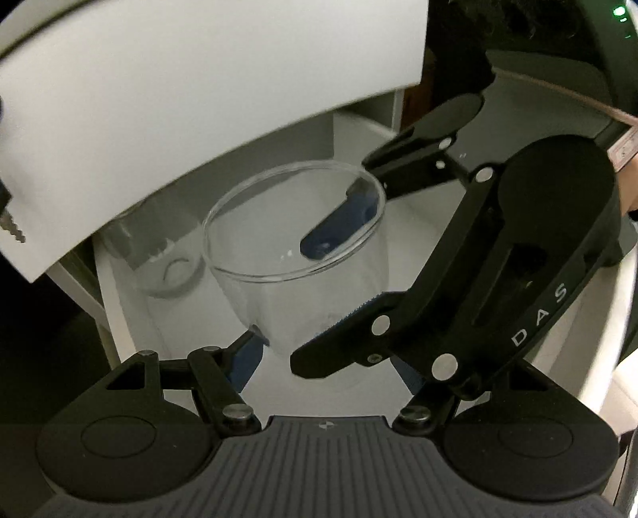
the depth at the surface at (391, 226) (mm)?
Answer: 330 mm from the camera.
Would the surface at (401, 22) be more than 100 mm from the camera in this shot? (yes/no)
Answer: yes
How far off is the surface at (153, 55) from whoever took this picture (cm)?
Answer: About 10.5 cm from the camera.
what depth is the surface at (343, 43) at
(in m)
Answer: Around 0.175 m.
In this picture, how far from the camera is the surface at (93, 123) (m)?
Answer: It's 0.105 m away.
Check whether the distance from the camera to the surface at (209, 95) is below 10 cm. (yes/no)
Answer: no
